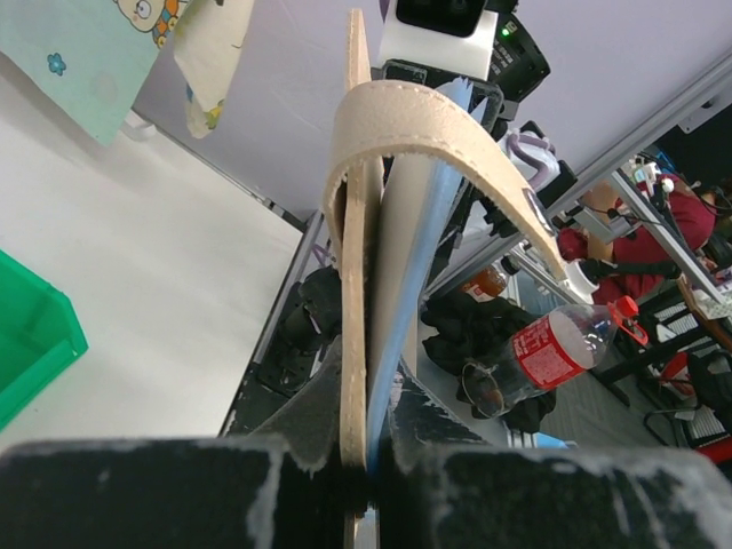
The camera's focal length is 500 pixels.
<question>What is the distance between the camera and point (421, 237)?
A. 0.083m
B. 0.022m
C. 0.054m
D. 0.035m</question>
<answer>A</answer>
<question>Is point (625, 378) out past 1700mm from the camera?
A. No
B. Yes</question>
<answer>B</answer>
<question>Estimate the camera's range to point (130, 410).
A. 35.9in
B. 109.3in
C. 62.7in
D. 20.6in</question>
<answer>D</answer>
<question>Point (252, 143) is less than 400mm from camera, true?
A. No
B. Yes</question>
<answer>A</answer>
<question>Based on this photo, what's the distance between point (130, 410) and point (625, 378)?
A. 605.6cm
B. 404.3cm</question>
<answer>B</answer>
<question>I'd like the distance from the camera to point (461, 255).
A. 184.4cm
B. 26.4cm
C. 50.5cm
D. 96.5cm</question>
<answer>D</answer>
